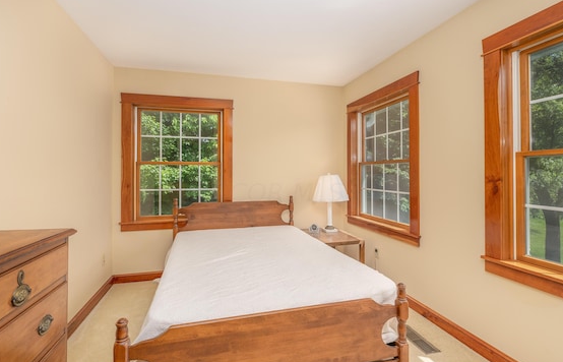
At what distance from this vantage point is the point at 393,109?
127 inches

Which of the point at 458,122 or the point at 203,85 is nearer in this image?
the point at 458,122

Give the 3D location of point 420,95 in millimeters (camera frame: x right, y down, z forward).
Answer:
(1265, -779, 2688)

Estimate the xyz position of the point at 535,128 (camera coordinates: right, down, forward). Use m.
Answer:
(1.62, -0.33, 1.88)

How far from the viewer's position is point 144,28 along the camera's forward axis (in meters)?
2.54

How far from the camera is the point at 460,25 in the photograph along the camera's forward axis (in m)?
2.30

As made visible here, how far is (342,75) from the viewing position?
12.1 feet

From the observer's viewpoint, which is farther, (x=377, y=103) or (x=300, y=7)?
(x=377, y=103)

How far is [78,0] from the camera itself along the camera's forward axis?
2140mm

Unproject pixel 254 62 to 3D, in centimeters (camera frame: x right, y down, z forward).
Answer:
(-30, -131, 326)

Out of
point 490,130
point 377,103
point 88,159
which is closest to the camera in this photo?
point 490,130

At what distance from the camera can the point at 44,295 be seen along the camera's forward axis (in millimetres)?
975

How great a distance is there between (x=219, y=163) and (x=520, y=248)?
10.1ft

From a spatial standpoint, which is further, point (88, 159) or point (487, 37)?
point (88, 159)

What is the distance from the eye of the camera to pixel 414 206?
2722mm

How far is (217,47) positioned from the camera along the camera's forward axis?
2.89 metres

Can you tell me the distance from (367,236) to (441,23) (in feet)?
7.36

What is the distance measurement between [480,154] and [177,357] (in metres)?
2.32

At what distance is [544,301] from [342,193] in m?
2.05

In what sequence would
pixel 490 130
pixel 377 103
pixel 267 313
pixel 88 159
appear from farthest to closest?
pixel 377 103
pixel 88 159
pixel 490 130
pixel 267 313

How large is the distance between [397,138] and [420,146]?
48 cm

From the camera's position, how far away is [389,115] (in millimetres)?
3302

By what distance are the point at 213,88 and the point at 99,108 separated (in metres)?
1.29
